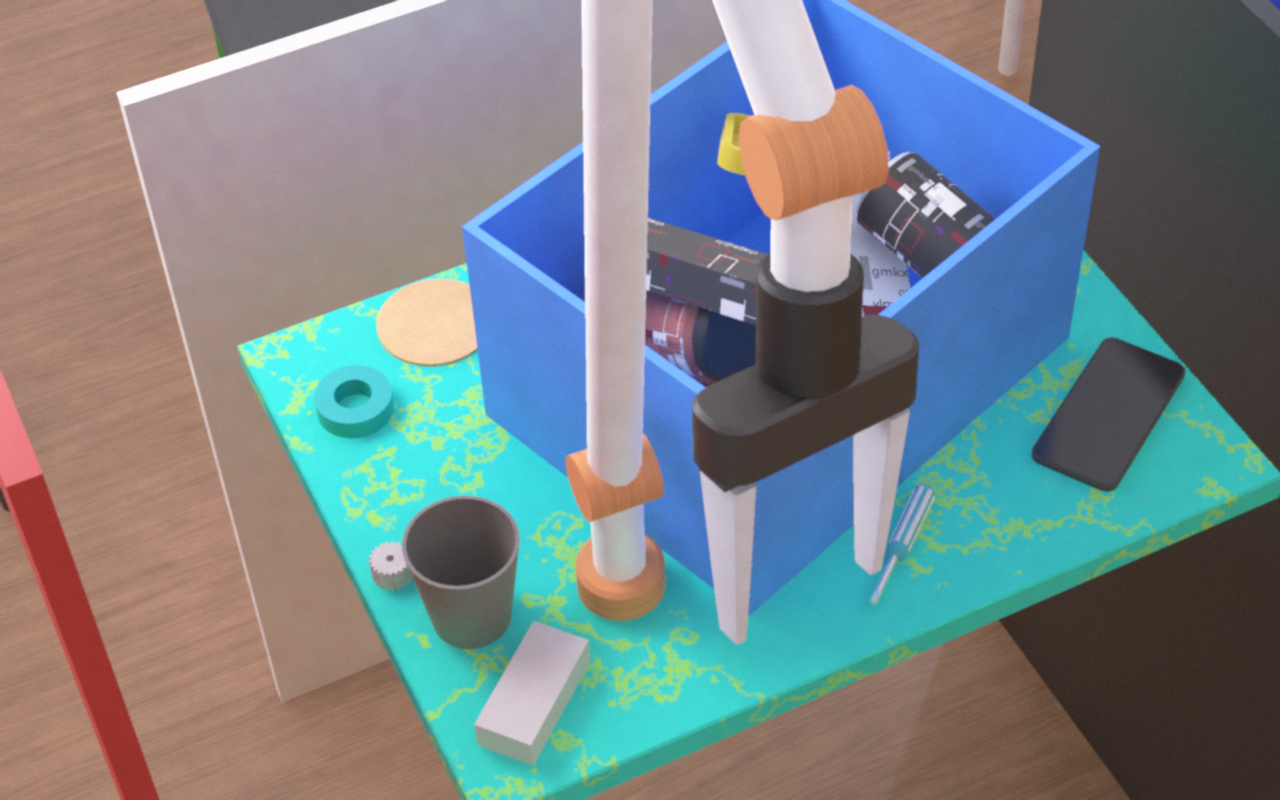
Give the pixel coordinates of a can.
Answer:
[920,214]

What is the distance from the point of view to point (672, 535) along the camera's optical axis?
178.6 cm

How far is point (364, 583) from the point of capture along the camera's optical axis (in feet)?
5.910

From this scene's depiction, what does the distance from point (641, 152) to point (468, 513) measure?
17.92 inches

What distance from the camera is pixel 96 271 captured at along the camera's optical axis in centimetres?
323.7

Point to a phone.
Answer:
[1108, 414]

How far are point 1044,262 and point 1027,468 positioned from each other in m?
0.168

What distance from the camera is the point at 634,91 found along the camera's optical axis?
1.326 m

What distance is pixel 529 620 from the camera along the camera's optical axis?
5.816 ft

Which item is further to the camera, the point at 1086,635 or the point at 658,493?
the point at 1086,635

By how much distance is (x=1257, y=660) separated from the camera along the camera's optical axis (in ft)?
7.303

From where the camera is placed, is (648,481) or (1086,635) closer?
(648,481)

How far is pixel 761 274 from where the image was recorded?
117.4 centimetres

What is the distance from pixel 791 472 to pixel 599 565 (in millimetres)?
171

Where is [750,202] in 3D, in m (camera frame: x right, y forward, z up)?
(0.098, 2.031, 0.175)

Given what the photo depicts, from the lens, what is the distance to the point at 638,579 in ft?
5.748

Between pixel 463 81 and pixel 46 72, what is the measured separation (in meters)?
1.538

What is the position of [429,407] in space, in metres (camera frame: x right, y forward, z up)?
(-0.177, 1.920, -0.006)

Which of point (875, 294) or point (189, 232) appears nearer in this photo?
point (875, 294)
